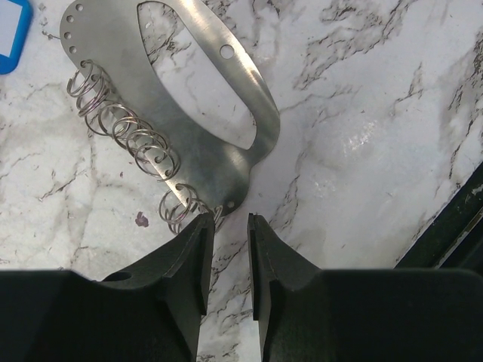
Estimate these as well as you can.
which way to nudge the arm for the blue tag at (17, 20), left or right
left

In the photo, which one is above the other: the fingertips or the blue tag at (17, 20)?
the blue tag at (17, 20)

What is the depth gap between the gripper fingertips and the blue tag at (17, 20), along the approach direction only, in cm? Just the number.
9.9

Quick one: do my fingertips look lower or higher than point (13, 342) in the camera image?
higher

